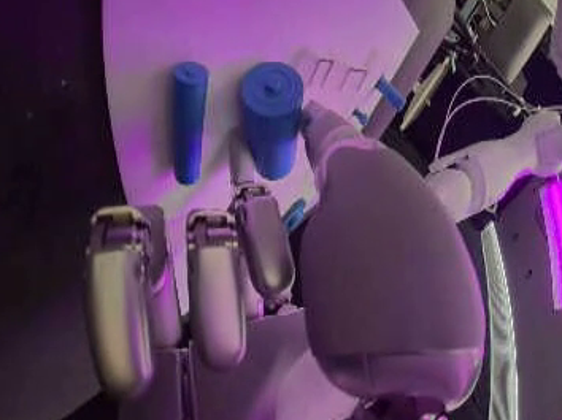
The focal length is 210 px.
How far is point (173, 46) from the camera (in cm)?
6.9
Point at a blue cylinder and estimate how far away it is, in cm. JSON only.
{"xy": [188, 78], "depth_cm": 7.1}
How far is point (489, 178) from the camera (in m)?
0.33
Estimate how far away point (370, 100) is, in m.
0.30
